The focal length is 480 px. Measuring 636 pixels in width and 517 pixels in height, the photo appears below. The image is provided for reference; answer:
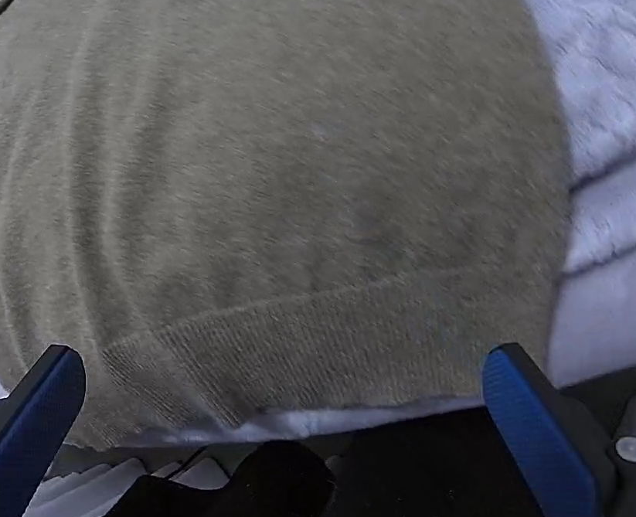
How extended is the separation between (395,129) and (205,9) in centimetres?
11.3

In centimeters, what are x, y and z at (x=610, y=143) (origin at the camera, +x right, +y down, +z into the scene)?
(10.7, -3.9, 14.6)

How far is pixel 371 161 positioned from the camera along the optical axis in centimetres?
16.8

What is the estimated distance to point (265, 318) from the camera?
0.194 m

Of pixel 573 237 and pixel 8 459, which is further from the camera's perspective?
pixel 573 237

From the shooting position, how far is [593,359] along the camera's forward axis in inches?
6.94

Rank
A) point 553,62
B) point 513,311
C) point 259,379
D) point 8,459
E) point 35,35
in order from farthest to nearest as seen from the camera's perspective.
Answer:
1. point 35,35
2. point 259,379
3. point 513,311
4. point 553,62
5. point 8,459

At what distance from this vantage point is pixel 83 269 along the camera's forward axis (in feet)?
0.725

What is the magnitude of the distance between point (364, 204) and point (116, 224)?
0.387 feet

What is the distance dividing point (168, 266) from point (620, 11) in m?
0.213

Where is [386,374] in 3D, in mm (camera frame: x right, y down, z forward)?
(29, 49, 197)

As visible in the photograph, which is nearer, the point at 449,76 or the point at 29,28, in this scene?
the point at 449,76

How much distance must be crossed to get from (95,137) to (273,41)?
11.0 cm

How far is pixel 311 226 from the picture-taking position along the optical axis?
0.178m

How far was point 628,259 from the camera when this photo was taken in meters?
0.159

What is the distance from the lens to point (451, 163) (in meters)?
0.159

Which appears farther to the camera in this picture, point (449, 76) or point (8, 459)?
point (449, 76)

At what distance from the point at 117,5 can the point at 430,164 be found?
196 millimetres

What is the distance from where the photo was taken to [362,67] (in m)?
0.167

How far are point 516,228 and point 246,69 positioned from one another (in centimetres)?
12.5

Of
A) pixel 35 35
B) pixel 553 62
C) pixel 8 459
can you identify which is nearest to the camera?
pixel 8 459

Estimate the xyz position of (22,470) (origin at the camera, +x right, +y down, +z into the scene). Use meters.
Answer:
(-0.057, 0.043, 0.074)

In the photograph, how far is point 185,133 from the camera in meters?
0.199
